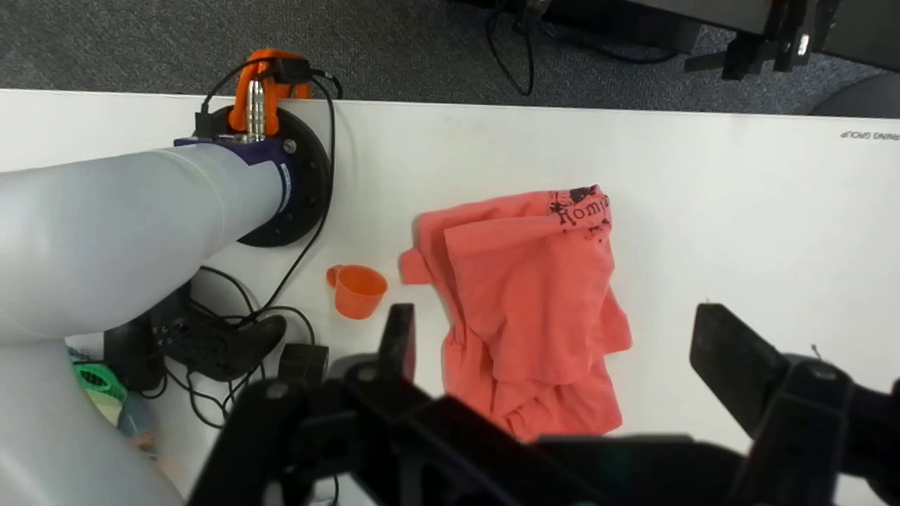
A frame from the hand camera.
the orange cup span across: 0.06 m.
